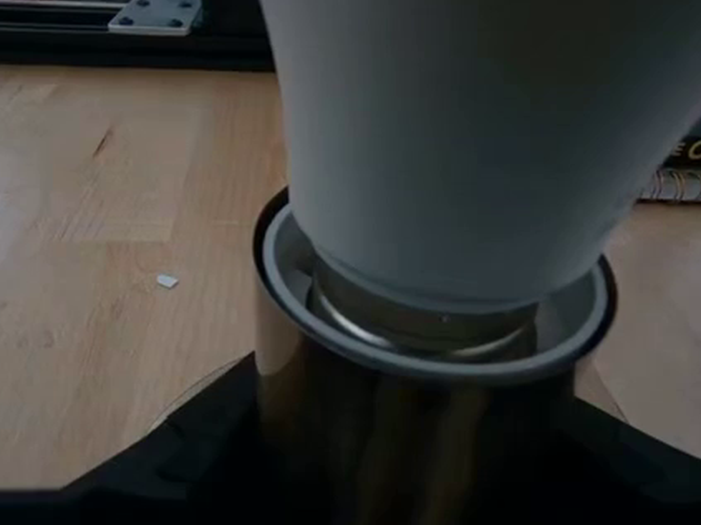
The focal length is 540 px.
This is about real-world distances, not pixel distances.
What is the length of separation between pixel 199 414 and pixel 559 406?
0.05 meters

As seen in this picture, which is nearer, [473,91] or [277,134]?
[473,91]

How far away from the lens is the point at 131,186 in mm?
204

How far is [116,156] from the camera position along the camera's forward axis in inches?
8.69

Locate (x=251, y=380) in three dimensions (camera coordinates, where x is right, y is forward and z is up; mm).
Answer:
(-16, 87, -19)

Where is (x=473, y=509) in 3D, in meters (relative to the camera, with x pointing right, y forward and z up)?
(0.017, 0.073, -0.034)

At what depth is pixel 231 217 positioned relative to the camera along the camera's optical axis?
7.55 inches

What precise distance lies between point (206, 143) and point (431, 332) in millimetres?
196

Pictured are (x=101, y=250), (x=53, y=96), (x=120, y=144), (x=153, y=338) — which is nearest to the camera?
(x=153, y=338)

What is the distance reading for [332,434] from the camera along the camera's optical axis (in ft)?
0.22

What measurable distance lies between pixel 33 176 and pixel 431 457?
0.20 meters

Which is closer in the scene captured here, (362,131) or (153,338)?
(362,131)

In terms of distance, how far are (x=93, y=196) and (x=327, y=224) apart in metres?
0.16

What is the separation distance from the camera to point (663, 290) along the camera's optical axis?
0.589 ft

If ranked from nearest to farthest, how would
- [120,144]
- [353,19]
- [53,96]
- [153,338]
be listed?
[353,19] < [153,338] < [120,144] < [53,96]

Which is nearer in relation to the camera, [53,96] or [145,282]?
[145,282]

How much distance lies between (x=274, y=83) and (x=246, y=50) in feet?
0.09

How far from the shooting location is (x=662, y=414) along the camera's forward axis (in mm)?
138

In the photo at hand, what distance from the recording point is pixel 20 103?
0.26 meters

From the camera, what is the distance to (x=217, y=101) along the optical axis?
0.27m

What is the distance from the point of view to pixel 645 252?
0.20m

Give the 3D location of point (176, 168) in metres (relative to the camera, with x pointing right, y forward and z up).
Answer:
(-0.071, 0.217, 0.039)
